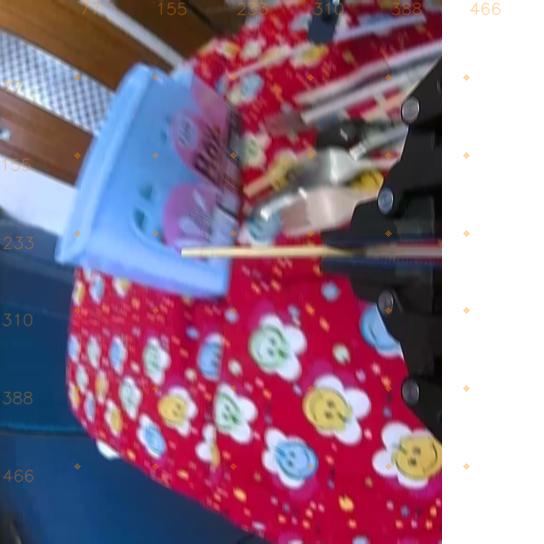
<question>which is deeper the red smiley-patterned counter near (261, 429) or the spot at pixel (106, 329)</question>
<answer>the spot at pixel (106, 329)</answer>
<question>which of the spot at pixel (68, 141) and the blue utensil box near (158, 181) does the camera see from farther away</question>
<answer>the spot at pixel (68, 141)</answer>
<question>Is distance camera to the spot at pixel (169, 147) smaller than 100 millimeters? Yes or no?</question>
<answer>no</answer>
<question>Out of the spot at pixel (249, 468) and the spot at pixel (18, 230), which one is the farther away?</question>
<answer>the spot at pixel (18, 230)</answer>
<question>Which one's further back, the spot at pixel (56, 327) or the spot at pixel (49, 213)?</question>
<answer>the spot at pixel (49, 213)</answer>
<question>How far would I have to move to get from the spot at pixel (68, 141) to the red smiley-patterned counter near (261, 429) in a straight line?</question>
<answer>~1557 millimeters</answer>
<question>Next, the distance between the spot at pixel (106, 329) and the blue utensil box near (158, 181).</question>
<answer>~225 millimeters</answer>
